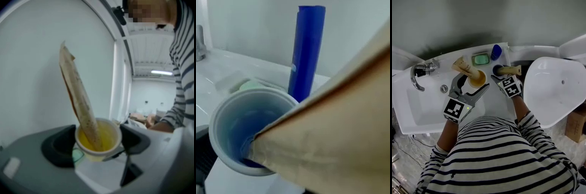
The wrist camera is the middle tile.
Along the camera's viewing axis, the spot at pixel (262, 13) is 30.3 centimeters out.
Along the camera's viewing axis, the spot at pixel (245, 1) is 28.2 centimeters out.
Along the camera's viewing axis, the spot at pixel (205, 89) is 27.4 centimeters out.
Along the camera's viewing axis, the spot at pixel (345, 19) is 25.3 centimeters out.
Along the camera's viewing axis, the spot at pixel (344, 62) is 33.4 centimeters out.
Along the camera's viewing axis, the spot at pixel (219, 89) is 24.6 centimeters out.
